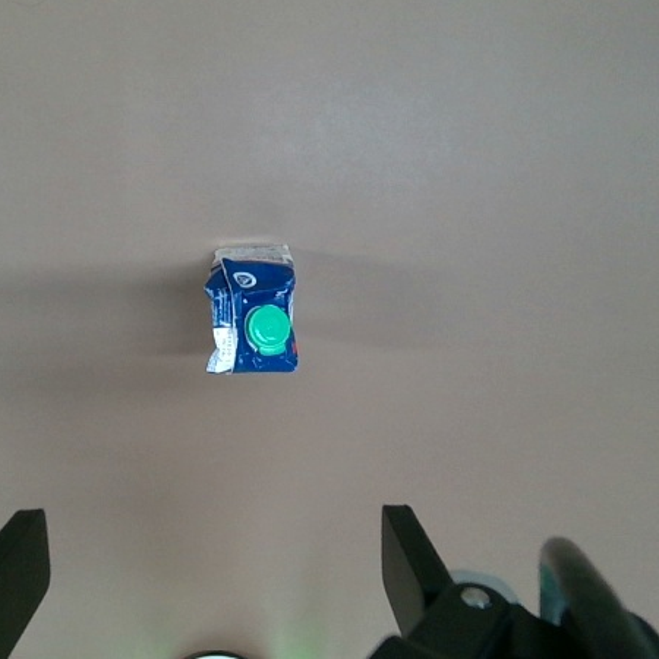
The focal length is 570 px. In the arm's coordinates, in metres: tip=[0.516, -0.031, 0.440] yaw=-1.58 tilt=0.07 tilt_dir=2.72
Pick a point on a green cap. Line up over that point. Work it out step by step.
Green cap: at (267, 322)
Where the gripper would land: (243, 332)
Offset right in the image ≈ 0.017 m
Offset up in the image ≈ 0.007 m
Image right, in the arm's axes = (cos(yaw), sin(yaw)) = (cos(-1.58), sin(-1.58)) = (-0.009, -1.000)
Image up, in the arm's axes = (-sin(yaw), cos(yaw)) = (1.000, -0.009)
Move = offset right × image right + offset up × image up = 0.017 × (-0.009, -1.000) + 0.007 × (1.000, -0.009) = (0.007, -0.017) m
Target = tip + move = (0.516, -0.031) + (0.007, -0.017) = (0.523, -0.048) m
Distance to move = √(0.007² + (-0.017)²) = 0.018 m
Lined up already (within 0.02 m)? 0.018 < 0.02, so yes
